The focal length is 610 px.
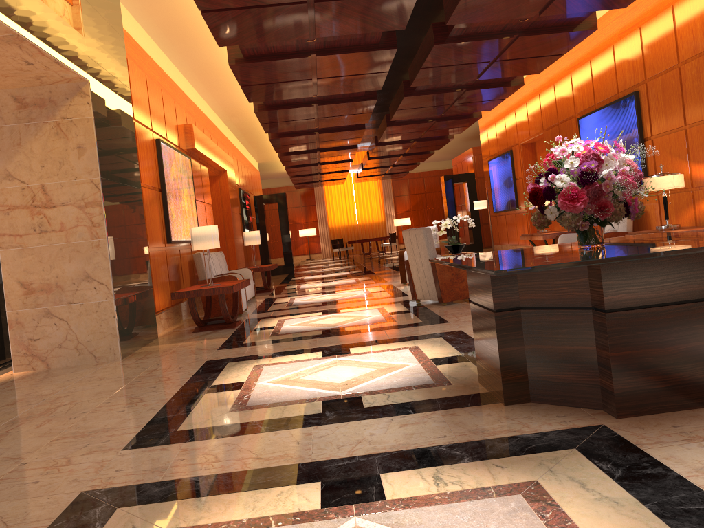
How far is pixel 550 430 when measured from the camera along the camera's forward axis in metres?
2.71

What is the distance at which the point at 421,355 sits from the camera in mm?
4626

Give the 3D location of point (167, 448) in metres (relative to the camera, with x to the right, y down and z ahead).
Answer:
(-0.93, 1.05, 3.06)

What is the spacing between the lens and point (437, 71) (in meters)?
9.23

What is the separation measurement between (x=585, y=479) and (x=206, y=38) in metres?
8.62

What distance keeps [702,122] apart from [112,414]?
7.33m

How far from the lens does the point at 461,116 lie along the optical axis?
13.7 m

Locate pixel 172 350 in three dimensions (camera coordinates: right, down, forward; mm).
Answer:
(-1812, 1127, 6164)

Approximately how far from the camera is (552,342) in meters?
3.04

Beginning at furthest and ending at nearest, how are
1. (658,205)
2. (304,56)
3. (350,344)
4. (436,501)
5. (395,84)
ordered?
1. (395,84)
2. (658,205)
3. (304,56)
4. (350,344)
5. (436,501)

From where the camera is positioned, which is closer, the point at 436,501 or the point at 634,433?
the point at 436,501

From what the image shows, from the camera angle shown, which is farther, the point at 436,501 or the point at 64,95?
the point at 64,95

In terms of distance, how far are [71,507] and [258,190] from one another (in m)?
20.1

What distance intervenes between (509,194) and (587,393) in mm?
12595

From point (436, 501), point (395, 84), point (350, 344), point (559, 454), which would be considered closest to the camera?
point (436, 501)

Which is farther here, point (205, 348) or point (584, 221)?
point (205, 348)

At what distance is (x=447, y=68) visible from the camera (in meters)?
9.09

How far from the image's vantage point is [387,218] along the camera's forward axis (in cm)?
3034

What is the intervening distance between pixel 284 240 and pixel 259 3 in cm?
1310

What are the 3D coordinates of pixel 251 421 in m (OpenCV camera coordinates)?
(-0.56, 1.01, 3.36)

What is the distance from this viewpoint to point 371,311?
24.8 ft

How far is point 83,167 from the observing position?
19.4 ft

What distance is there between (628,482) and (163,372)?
12.8 feet
